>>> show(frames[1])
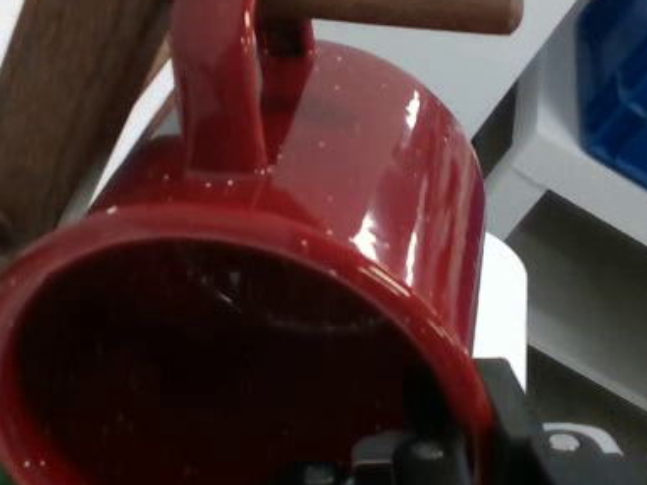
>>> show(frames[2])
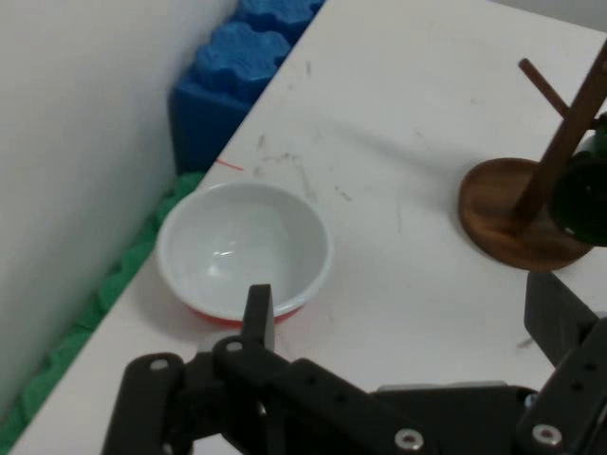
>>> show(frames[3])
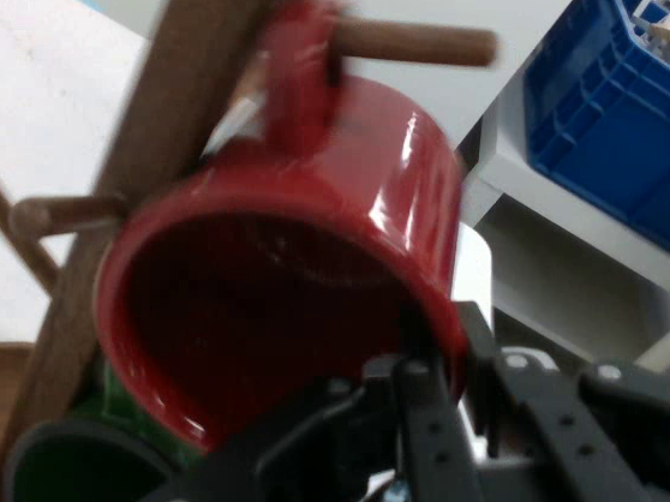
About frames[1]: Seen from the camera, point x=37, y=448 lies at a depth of 7.6 inches.
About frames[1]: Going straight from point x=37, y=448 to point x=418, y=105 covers 4.0 inches.
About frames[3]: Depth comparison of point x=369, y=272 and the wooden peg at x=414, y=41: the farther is point x=369, y=272.
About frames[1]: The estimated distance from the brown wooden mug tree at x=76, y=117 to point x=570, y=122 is 41.3 inches.
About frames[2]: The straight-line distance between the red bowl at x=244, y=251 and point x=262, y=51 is 14.4 inches.
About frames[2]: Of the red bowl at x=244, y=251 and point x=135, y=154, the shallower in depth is the red bowl at x=244, y=251.
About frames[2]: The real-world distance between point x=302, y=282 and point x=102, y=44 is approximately 13.6 inches.
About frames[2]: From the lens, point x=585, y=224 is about 20.6 inches away.
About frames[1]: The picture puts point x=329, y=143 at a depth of 7.0 inches.
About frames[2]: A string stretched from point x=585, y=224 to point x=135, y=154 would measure 21.1 inches.
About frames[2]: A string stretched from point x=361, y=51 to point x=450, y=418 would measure 27.7 inches.
